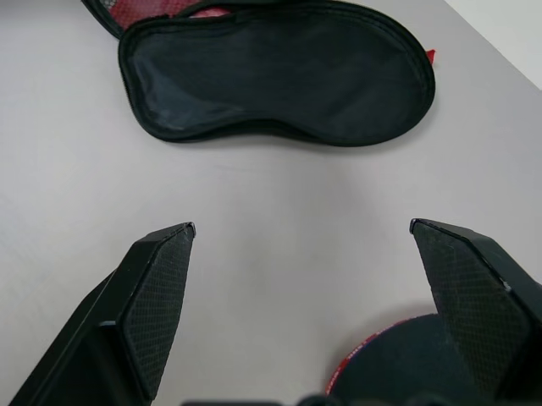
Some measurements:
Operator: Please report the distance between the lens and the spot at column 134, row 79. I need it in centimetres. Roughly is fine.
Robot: Around 27 cm.
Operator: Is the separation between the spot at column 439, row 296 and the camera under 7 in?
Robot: Yes.
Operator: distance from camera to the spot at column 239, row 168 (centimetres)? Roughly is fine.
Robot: About 26 cm.
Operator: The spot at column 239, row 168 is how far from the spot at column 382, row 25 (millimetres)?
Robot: I get 232 mm.
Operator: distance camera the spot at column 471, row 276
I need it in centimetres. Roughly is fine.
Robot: Close to 7 cm.
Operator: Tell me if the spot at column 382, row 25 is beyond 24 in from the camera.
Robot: No.
